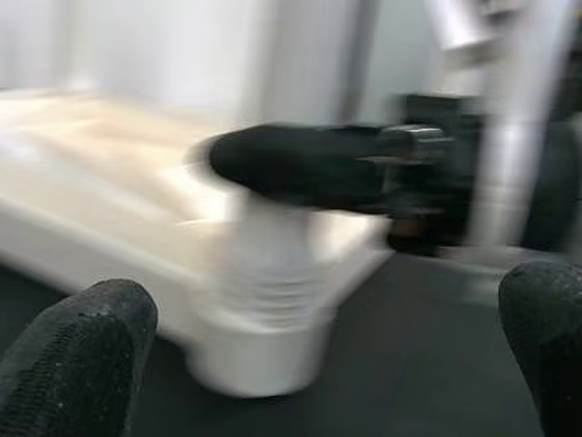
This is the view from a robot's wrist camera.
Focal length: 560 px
Q1. Is point (25, 356) or is point (422, 223) the farther one from the camera?
1. point (422, 223) 2. point (25, 356)
A1. 1

